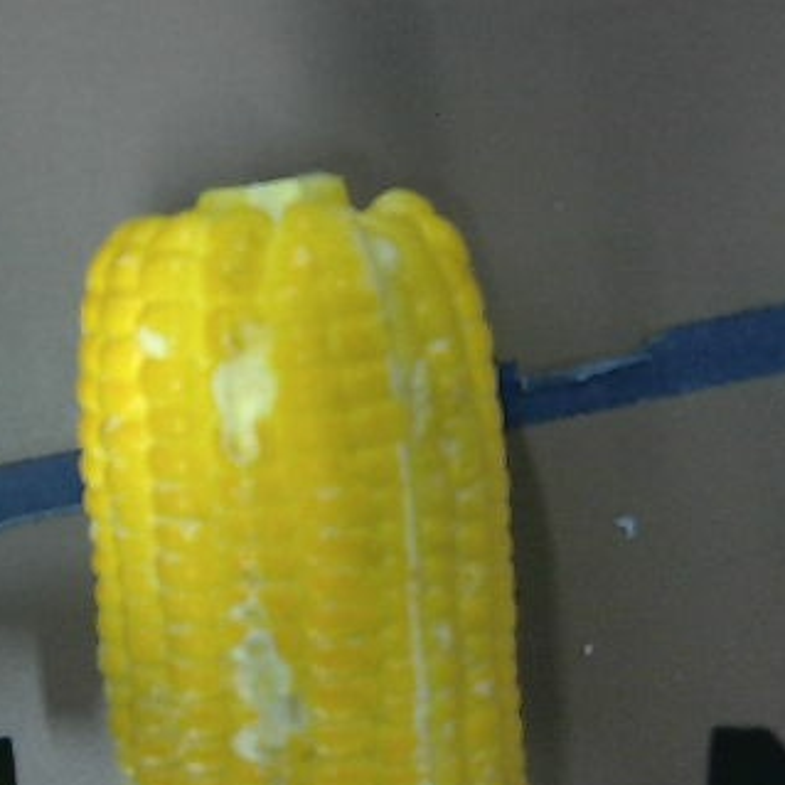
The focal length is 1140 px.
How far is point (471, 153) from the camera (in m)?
0.17
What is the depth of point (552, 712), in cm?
16.8
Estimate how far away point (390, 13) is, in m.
0.17
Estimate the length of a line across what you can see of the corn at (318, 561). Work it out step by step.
Real span ~ 4.8 cm
Opposite edges: (98, 574), (508, 551)
Apparent span = sqrt((508 - 98)**2 + (574 - 551)**2) = 411 px
